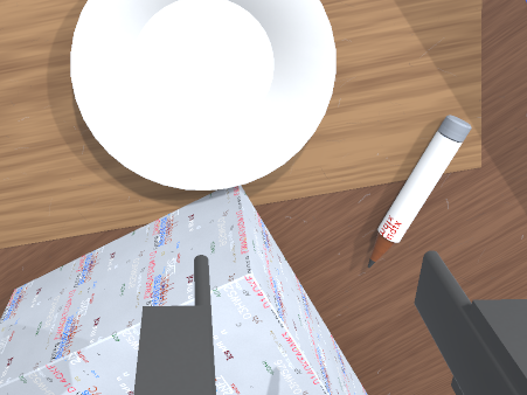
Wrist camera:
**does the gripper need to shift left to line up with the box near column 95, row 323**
Yes

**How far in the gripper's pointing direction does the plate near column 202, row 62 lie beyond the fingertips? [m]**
That'd be 0.177 metres.

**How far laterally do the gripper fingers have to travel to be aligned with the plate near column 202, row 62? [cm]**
From here, 2.4 centimetres left.

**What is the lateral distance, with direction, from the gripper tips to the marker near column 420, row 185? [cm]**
It's 10.6 centimetres right.

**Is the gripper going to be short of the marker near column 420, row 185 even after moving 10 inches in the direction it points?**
No

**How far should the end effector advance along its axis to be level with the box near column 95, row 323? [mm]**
Approximately 104 millimetres.

